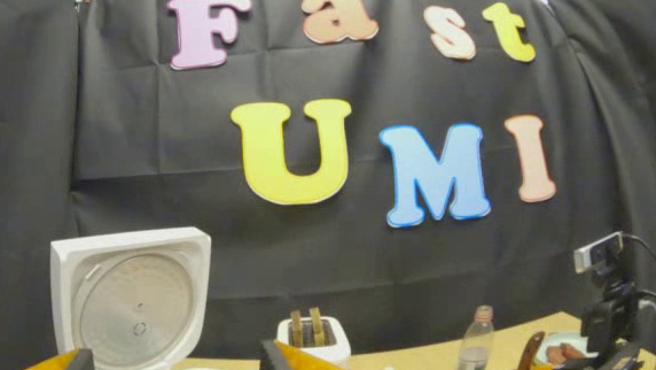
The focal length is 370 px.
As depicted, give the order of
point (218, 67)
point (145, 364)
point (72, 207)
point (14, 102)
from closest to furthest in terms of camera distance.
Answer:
point (145, 364)
point (14, 102)
point (72, 207)
point (218, 67)

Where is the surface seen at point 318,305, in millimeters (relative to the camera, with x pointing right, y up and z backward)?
(-7, -366, -963)

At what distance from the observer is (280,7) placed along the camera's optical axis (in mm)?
1148

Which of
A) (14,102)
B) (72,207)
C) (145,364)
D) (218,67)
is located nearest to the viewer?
(145,364)

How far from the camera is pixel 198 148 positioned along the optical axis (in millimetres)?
992

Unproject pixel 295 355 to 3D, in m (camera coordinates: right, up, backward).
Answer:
(-0.007, -0.076, -0.132)

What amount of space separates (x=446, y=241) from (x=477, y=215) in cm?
14.3

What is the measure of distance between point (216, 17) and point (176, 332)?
44.53 inches

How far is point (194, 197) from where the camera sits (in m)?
0.959

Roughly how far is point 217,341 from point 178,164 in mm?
588

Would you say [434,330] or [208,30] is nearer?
[434,330]

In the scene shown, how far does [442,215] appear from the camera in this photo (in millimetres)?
1048

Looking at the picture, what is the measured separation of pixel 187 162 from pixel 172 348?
2.061 ft

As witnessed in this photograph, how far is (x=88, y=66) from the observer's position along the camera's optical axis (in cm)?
102.7

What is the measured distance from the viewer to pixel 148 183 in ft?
3.108

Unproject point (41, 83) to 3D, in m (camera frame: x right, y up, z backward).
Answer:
(-0.828, 0.372, -0.814)

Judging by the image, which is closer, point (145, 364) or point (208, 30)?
point (145, 364)

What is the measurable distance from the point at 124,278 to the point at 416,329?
84.9cm

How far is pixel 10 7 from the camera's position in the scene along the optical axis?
0.660 meters

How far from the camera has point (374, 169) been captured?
3.445ft

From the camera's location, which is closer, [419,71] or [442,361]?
[442,361]

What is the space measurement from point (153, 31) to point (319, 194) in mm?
855

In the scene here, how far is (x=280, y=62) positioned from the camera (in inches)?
42.89
